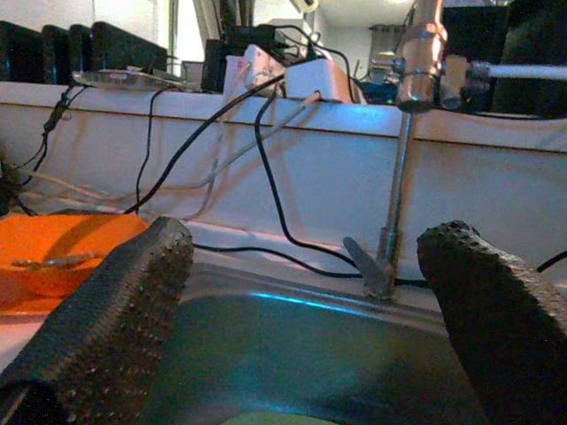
Between the spot at (469, 336) and the tall chrome tap at (403, 150), the one more in the foreground is the spot at (469, 336).
The depth of the spot at (523, 343) is 6.4 cm.
The z-distance from the camera to the spot at (385, 268) is 42.7 cm.
For the spot at (8, 81) versus the spot at (170, 88), the deeper object is the spot at (8, 81).
When the spot at (233, 204) and the spot at (451, 191) are compared by distance to the camera, the closer is the spot at (451, 191).
The estimated distance from the tall chrome tap at (403, 150) to the spot at (385, 268) is 14.1 cm.
The direct distance between the spot at (523, 343) and the spot at (170, 88) works out to 57.3 cm.
